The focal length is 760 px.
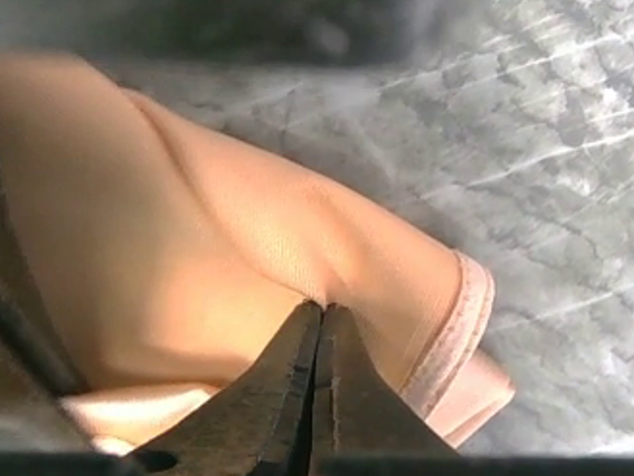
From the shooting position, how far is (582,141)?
0.148 metres

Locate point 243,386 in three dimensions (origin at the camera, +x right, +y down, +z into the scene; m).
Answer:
(-0.010, 0.020, 0.101)

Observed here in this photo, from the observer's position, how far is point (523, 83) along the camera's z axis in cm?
14.4

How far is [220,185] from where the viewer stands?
5.57 inches

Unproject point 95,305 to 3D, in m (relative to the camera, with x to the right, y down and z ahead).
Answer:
(-0.044, 0.014, 0.154)

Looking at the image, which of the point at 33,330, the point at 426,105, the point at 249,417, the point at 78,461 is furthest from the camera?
the point at 426,105

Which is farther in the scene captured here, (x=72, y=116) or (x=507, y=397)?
(x=507, y=397)

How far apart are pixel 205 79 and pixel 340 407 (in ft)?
0.247

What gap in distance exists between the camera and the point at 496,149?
0.148m

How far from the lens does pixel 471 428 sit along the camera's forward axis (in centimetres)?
16.6

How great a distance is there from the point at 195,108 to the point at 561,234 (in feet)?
0.257

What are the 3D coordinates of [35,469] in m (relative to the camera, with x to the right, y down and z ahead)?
(-0.013, 0.010, 0.034)

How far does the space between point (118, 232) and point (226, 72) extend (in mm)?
37

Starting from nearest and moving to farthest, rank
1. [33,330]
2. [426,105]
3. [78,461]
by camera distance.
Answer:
[78,461] → [33,330] → [426,105]

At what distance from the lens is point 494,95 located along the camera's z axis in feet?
0.474

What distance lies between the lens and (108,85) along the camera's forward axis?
13.9 centimetres

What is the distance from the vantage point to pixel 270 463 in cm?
7.5

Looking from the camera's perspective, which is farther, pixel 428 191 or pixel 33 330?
pixel 428 191

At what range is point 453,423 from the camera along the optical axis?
163mm

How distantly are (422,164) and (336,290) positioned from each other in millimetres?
30

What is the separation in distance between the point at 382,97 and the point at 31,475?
0.119 metres

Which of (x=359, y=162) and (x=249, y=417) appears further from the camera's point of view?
(x=359, y=162)

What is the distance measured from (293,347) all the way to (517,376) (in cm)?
7.0
